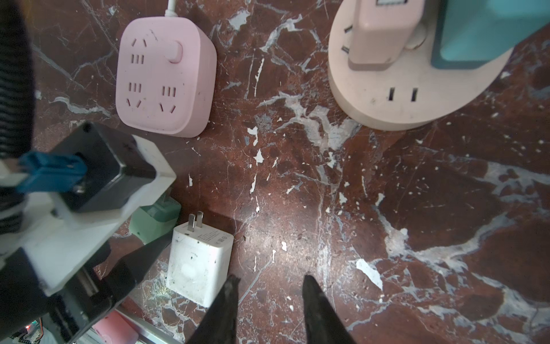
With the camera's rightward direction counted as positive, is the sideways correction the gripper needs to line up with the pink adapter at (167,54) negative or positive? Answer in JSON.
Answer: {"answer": "negative"}
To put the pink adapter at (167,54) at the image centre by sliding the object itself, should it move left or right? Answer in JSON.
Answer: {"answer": "right"}
